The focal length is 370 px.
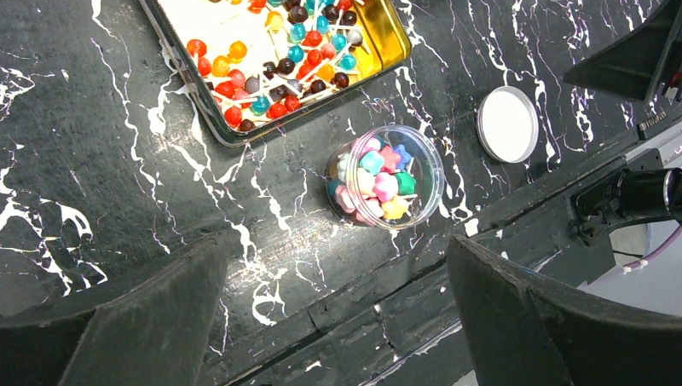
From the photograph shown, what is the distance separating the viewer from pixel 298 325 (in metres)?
0.33

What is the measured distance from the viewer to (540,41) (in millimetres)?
447

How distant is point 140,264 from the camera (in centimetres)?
26.8

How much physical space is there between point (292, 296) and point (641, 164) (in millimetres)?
523

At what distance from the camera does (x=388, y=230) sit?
1.158 ft

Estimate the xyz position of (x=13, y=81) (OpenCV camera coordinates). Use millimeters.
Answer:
(-217, -74, 242)

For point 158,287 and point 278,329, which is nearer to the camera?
point 158,287

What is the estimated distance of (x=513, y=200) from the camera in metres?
0.43

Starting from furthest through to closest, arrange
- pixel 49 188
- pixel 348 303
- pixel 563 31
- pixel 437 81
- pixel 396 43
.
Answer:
pixel 563 31 → pixel 437 81 → pixel 348 303 → pixel 396 43 → pixel 49 188

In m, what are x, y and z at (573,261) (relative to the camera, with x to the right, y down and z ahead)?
(0.291, 0.085, 0.456)

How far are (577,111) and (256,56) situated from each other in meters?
0.41

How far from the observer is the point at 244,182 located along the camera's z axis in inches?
11.81

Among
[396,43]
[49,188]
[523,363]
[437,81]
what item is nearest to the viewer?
[523,363]

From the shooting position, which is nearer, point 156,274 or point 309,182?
point 156,274

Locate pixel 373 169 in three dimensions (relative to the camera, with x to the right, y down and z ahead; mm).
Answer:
(27, -19, 300)

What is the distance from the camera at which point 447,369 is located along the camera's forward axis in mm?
374

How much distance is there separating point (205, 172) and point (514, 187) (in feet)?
1.09

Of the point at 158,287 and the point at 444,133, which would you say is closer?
the point at 158,287

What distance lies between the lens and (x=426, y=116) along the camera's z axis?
37.5 centimetres

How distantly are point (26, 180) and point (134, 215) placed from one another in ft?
0.22

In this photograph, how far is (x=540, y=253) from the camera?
1.436 ft

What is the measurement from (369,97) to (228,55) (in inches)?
5.14

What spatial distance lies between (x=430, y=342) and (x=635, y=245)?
0.36m
